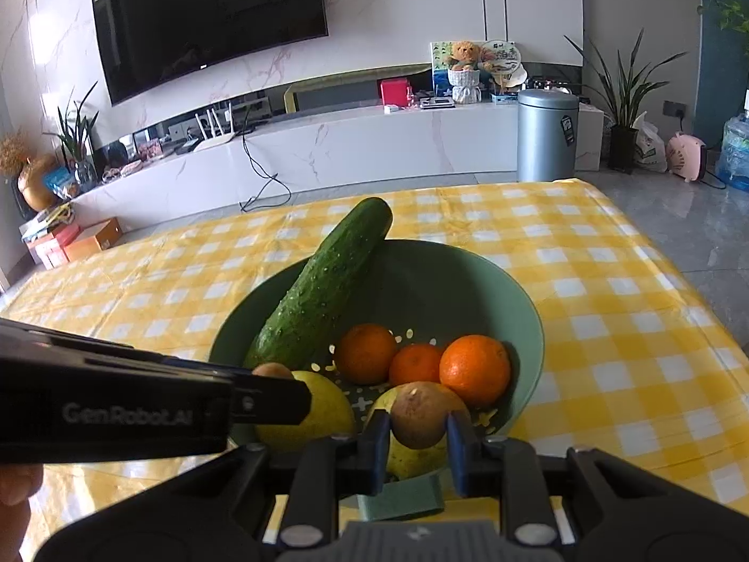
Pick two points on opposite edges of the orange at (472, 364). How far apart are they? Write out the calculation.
True span: about 4.4 cm
Opposite edges: (449, 345), (504, 390)
Span in pixels = sqrt((504 - 449)^2 + (390 - 345)^2) = 71 px
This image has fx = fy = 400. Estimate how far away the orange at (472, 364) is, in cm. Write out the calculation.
Distance = focal length * true span / span in pixels = 400 * 4.4 / 71 = 24.8 cm
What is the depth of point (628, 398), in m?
0.263
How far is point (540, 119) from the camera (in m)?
1.321
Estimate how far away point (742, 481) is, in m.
0.194
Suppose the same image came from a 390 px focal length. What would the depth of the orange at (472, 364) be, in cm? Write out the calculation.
Distance = focal length * true span / span in pixels = 390 * 4.4 / 71 = 24.2 cm
